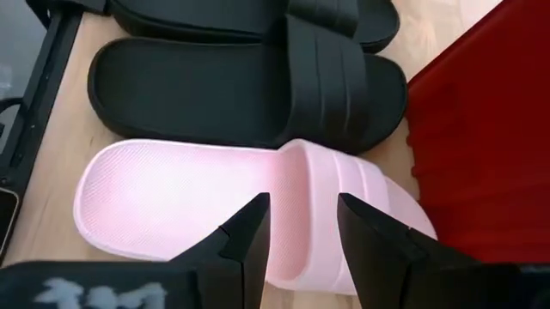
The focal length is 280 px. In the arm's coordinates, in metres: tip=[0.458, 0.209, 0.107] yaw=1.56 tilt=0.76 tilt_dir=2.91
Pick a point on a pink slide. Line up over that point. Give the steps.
Pink slide: at (163, 189)
Where the gripper would land: (267, 227)
Gap right in the image ~ -0.066 m
Gap up in the image ~ 0.021 m
Image right, in the arm's axes = (cos(yaw), sin(yaw)) = (cos(1.56), sin(1.56)) = (0.011, 1.000)
Image up, in the arm's axes = (-sin(yaw), cos(yaw)) = (-1.000, 0.011)
Move = gap right * image right + gap up * image up = -0.066 * (0.011, 1.000) + 0.021 * (-1.000, 0.011) = (-0.022, -0.066) m
New position = tip + move = (0.458, 0.209) + (-0.022, -0.066) = (0.436, 0.143) m
Length of the move = sqrt((-0.022)**2 + (-0.066)**2) = 0.070 m
Lined up before moving (within 0.02 m)? 0.070 >= 0.02, so no
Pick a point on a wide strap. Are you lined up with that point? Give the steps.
Wide strap: at (327, 119)
Where the gripper would land: (267, 227)
Gap right in the image ~ 0.039 m
Gap up in the image ~ 0.073 m
Image right, in the arm's axes = (cos(yaw), sin(yaw)) = (cos(1.56), sin(1.56)) = (0.011, 1.000)
Image up, in the arm's axes = (-sin(yaw), cos(yaw)) = (-1.000, 0.011)
Move = gap right * image right + gap up * image up = 0.039 * (0.011, 1.000) + 0.073 * (-1.000, 0.011) = (-0.073, 0.040) m
New position = tip + move = (0.458, 0.209) + (-0.073, 0.040) = (0.385, 0.249) m
Length of the move = sqrt((-0.073)**2 + 0.040**2) = 0.083 m
Lined up (within 0.02 m)? 0.083 >= 0.02, so no
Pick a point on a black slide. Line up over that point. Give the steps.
Black slide: at (296, 86)
Where the gripper would land: (267, 227)
Gap right in the image ~ 0.014 m
Gap up in the image ~ 0.090 m
Image right, in the arm's axes = (cos(yaw), sin(yaw)) = (cos(1.56), sin(1.56)) = (0.011, 1.000)
Image up, in the arm's axes = (-sin(yaw), cos(yaw)) = (-1.000, 0.011)
Move = gap right * image right + gap up * image up = 0.014 * (0.011, 1.000) + 0.090 * (-1.000, 0.011) = (-0.090, 0.015) m
New position = tip + move = (0.458, 0.209) + (-0.090, 0.015) = (0.368, 0.224) m
Length of the move = sqrt((-0.090)**2 + 0.015**2) = 0.091 m
Lined up before moving (within 0.02 m)? 0.091 >= 0.02, so no
